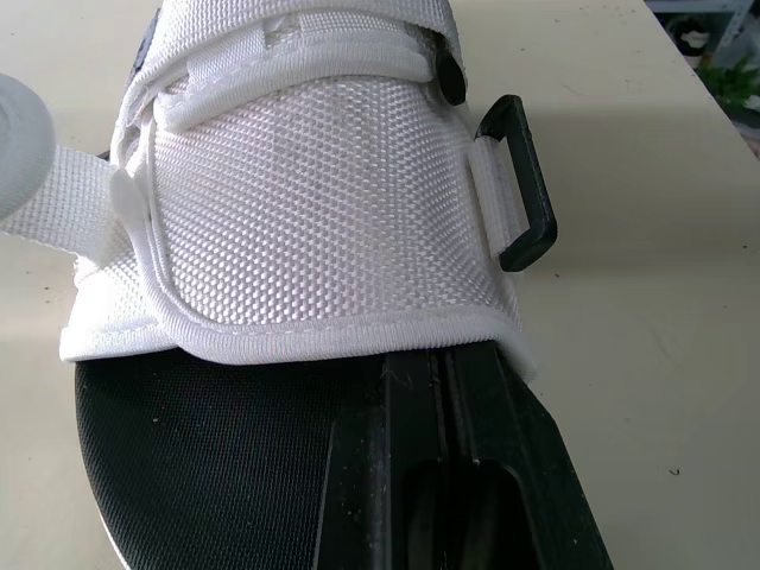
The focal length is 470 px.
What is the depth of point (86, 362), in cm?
10.2
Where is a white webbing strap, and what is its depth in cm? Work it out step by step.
Location: (69, 219)
Opposite edges: (49, 245), (81, 153)
Apparent span = √((81 − 49)² + (245 − 153)²) = 97 px
Real span ≈ 1.9 cm
Depth = focal length × real span ÷ apparent span = 470 × 1.9 ÷ 97 = 9.2 cm
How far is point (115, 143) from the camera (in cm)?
9.8
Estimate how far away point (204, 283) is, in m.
0.08
